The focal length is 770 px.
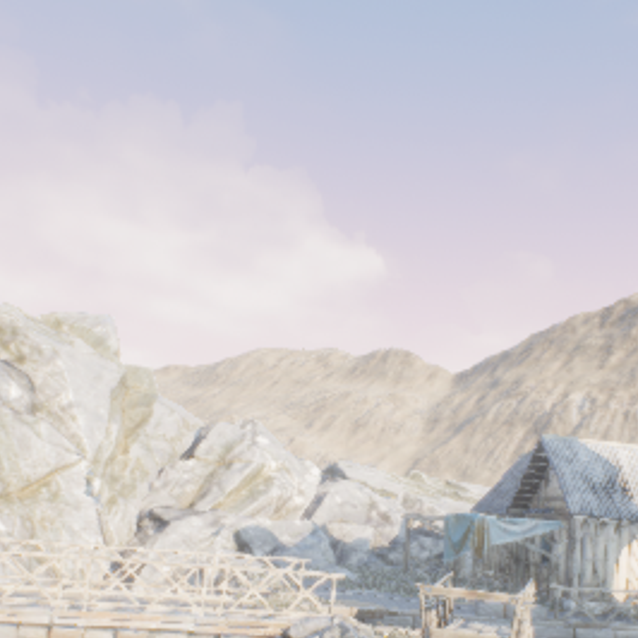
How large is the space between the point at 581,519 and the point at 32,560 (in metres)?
22.2

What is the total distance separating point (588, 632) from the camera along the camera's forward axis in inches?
818

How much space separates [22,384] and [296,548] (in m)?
15.0

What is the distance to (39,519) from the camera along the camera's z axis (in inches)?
1287

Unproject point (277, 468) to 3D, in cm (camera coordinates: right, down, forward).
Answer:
(-219, 824, 4011)

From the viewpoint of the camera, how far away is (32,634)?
15.9 meters

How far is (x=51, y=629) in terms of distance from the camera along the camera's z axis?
631 inches

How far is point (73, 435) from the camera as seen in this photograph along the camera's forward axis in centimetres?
3602

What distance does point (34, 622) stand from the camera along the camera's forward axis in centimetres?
1571

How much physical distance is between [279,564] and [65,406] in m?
13.0

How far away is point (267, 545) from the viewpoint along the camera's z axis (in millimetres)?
34046

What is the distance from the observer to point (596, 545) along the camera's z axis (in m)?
26.1

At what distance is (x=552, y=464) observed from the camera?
27681 millimetres

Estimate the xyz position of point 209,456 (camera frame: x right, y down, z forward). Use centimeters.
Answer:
(-567, 752, 3983)

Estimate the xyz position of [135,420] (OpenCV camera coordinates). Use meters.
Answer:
(-9.76, 5.83, 41.31)

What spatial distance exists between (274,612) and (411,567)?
19622 mm

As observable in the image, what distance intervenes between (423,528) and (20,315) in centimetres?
2363

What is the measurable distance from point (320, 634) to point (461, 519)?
536 inches
